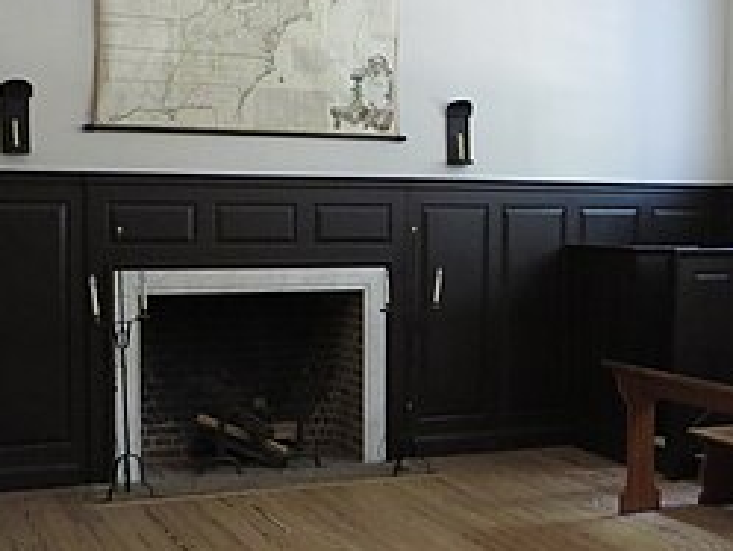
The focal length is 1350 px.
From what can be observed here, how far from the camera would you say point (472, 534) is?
507cm

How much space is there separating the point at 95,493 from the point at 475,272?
6.76 ft

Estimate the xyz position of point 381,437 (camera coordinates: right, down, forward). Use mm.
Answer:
(76, 777, 6499)

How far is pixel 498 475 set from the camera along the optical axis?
6.15 m

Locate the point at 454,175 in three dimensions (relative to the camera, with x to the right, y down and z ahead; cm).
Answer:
(43, -49, 658)

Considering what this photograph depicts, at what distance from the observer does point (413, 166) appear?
6505mm

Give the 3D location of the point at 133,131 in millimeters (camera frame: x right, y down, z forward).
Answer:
(-1003, -630, 6050)

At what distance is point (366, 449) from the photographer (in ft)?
21.2

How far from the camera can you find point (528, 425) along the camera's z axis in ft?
22.2

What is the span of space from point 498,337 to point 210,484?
163cm

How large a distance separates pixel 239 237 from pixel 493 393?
1505 millimetres

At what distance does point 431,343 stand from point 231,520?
5.23 feet

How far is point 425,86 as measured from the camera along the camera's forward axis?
21.4 ft

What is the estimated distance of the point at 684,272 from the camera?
233 inches

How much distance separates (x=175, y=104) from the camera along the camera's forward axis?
6.10 m

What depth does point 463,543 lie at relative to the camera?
495cm

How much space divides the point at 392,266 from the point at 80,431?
5.23 ft

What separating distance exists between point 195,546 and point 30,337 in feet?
4.76
